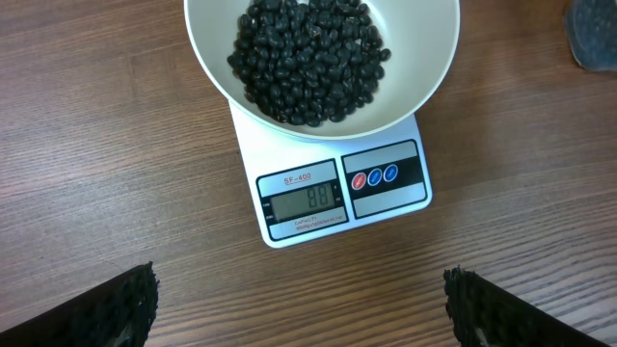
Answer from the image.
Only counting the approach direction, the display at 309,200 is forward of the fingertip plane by 15 centimetres.
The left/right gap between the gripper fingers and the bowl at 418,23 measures 8 centimetres right.
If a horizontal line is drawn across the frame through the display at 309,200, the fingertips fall below it.
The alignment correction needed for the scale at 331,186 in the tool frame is 2 centimetres right and 5 centimetres down.
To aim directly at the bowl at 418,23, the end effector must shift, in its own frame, up.
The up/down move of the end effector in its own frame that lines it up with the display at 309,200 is 6 centimetres down.
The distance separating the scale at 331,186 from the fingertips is 17 centimetres.
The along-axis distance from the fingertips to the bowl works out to 18 centimetres.
